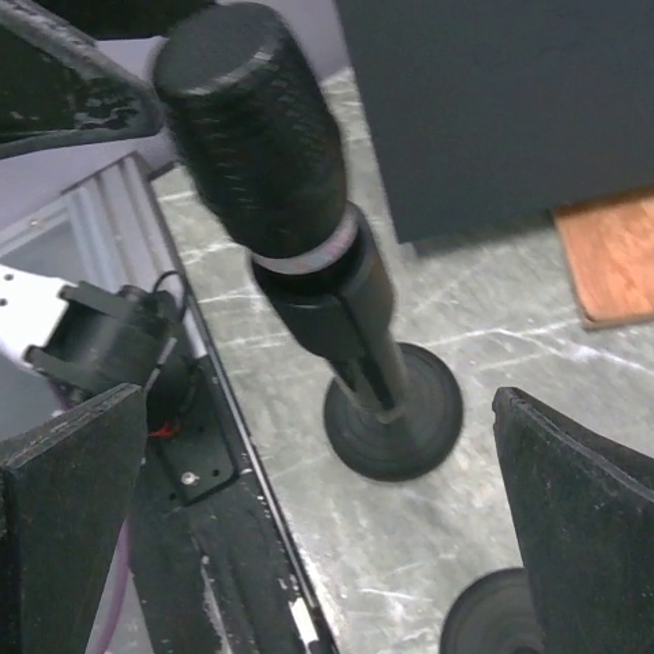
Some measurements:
How far must the jaws travel forward to reach the level of the black microphone at pixel (254, 128) (centimetres)? 4.3 centimeters
Give the lateral move that would center the gripper on the black microphone at pixel (254, 128). I need it in centimetres. left 1.4 centimeters
